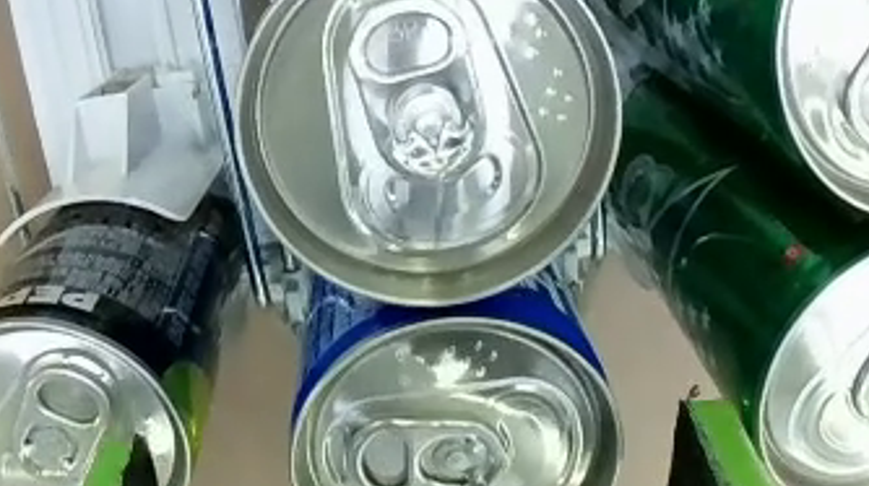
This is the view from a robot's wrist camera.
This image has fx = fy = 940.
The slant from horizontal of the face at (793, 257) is 88 degrees.
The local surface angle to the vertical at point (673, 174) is 3 degrees.
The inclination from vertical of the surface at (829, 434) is 87 degrees.
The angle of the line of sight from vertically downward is 23 degrees.
